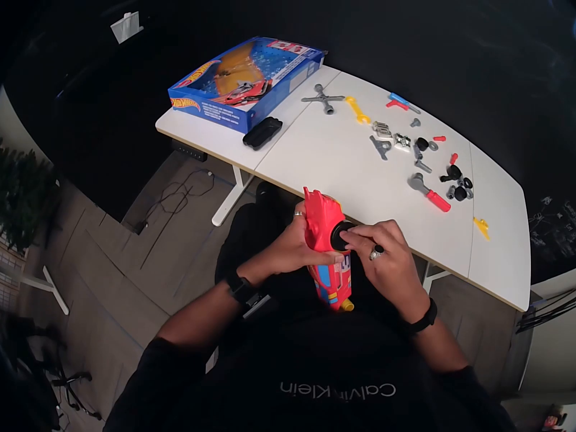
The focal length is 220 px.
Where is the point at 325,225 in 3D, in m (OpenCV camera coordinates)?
(0.056, 0.014, 0.330)

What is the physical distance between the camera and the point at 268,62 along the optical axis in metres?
0.69

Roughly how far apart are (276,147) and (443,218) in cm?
46.5

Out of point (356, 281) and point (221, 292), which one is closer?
point (221, 292)

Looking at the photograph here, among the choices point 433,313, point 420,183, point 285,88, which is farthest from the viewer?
point 285,88

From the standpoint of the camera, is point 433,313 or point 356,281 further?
point 356,281

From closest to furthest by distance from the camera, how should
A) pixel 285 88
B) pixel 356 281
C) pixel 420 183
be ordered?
1. pixel 356 281
2. pixel 420 183
3. pixel 285 88

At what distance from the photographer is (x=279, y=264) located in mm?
340

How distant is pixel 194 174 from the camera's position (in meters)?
1.36

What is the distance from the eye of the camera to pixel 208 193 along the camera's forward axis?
128.8 cm

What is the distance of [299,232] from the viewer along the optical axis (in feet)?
1.21

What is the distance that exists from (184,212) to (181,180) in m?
0.23

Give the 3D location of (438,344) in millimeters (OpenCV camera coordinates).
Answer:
(241, 213, 255)

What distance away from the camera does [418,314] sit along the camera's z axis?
10.58 inches

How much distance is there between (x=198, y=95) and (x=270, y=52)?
0.48 m

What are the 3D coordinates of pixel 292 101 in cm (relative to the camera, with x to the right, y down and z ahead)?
(0.7, -34.5, 60.7)

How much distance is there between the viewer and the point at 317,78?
0.68 meters

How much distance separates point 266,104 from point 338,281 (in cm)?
47.2

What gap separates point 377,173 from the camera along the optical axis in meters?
0.52

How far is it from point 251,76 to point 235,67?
82 mm

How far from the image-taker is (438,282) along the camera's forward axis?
1071 mm

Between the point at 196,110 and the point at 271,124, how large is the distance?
0.781 feet
